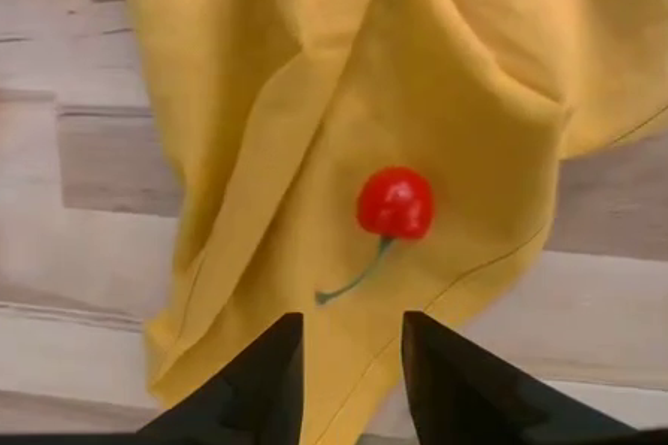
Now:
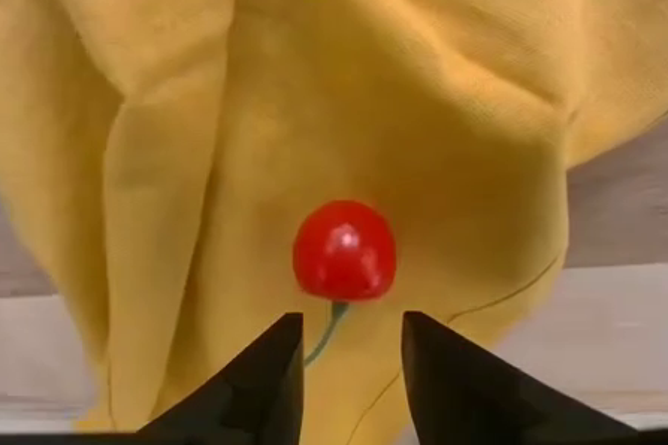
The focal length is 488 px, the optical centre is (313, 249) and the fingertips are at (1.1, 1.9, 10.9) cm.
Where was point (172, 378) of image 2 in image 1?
[237, 296]
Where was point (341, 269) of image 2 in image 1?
[393, 213]
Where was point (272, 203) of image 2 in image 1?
[346, 164]
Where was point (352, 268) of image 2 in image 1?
[402, 213]
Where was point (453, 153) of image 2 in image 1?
[485, 136]
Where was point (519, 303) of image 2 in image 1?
[513, 262]
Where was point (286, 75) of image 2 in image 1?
[377, 75]
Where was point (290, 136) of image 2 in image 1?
[371, 117]
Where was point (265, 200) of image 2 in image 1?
[343, 160]
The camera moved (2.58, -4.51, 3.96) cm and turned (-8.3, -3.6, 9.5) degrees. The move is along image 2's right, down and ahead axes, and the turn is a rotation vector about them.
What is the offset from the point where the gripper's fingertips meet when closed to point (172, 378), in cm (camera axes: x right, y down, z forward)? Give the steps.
Same point in image 1: (237, 296)
Lens distortion: small
Corrected for the turn = (237, 296) rotated by (8.3, 3.6, -9.5) degrees = (271, 235)
Parallax in y = 235 - 378 = -143 px
Pixels from centre = 235 - 249 = -14 px
Depth = (focal length * move down - pixels from centre * move ahead) / parallax = (488 * (-4.51) - (-14) * 3.96) / (-143) = (-2200.88 - (-55.44)) / (-143) = -2145.44 / (-143) = 15.0 cm
Right of the camera = (x - centre x) * depth / focal length = (172 - 313) * 15.0 / 488 = -4.3 cm
Down from the camera = (y - centre y) * depth / focal length = (378 - 249) * 15.0 / 488 = 4.0 cm
Offset = (right, down, depth) - fingertips = (-4.3, 4.0, 15.0) - (1.1, 1.9, 10.9) = (-5.4, 2.1, 4.1) cm
Between the fingers? no
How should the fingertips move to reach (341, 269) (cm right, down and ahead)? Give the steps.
Same point in image 1: (393, 213)
Lens distortion: small
Corrected for the turn = (393, 213) rotated by (8.3, 3.6, -9.5) degrees = (414, 124)
Parallax in y = 124 - 269 = -145 px
Pixels from centre = 124 - 249 = -125 px
Depth = (focal length * move down - pixels from centre * move ahead) / parallax = (488 * (-4.51) - (-125) * 3.96) / (-145) = (-2200.88 - (-495)) / (-145) = -1705.88 / (-145) = 11.8 cm
Right of the camera = (x - centre x) * depth / focal length = (341 - 313) * 11.8 / 488 = 0.7 cm
Down from the camera = (y - centre y) * depth / focal length = (269 - 249) * 11.8 / 488 = 0.5 cm
Offset = (right, down, depth) - fingertips = (0.7, 0.5, 11.8) - (1.1, 1.9, 10.9) = (-0.4, -1.4, 0.9) cm
Between the fingers? maybe
